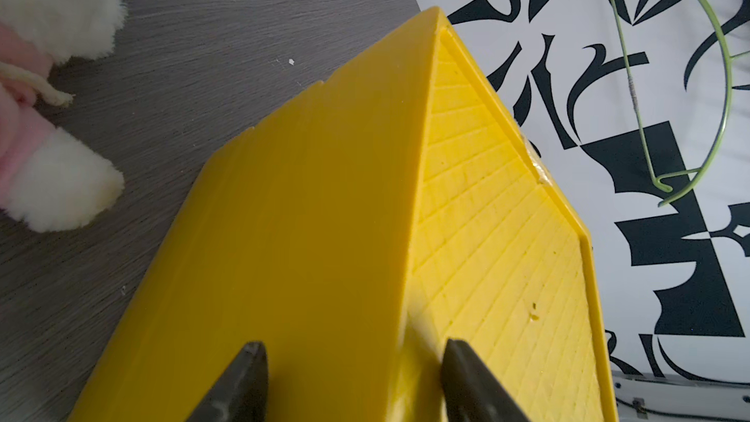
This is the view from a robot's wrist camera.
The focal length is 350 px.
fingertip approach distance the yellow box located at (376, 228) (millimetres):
21
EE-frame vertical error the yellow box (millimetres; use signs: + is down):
-27
